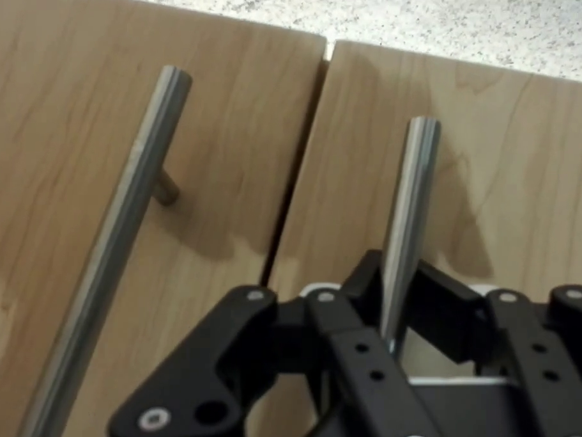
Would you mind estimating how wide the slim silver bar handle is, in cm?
1.1cm.

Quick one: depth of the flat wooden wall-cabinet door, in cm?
18.0cm.

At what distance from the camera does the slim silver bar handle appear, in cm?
14.9cm.

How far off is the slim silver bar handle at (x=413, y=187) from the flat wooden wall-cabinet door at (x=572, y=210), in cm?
7.5cm.

